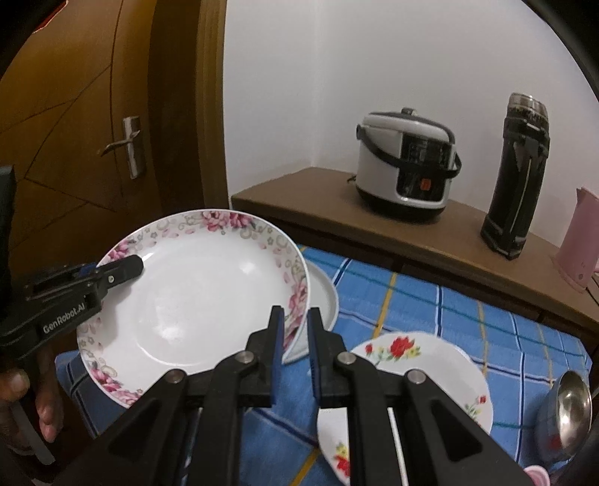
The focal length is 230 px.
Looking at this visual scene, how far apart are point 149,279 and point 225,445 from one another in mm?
164

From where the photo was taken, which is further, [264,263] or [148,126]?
[148,126]

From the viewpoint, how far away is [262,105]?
1.507 feet

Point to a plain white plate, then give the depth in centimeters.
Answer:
(324, 299), 29.1 centimeters

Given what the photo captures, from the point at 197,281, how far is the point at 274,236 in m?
0.07

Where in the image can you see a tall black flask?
(519,180)

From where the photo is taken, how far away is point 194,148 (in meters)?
0.37

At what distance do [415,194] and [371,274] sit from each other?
0.17 metres

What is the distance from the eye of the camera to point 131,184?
1.434 ft

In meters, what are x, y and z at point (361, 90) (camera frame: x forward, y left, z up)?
(0.554, -0.213, 0.517)

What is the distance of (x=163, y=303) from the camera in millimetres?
153

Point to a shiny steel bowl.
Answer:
(565, 411)

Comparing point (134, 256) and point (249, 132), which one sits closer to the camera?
point (134, 256)

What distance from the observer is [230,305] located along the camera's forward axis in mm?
153

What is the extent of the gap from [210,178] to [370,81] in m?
0.56

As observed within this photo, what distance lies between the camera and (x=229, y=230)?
192mm

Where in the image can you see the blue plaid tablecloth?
[449,310]

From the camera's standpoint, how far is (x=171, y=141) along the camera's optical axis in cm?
39.5

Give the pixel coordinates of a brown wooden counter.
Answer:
(300, 191)

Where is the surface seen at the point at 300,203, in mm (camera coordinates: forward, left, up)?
(454, -15, 105)

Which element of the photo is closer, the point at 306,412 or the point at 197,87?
the point at 306,412

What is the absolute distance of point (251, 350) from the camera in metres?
0.08
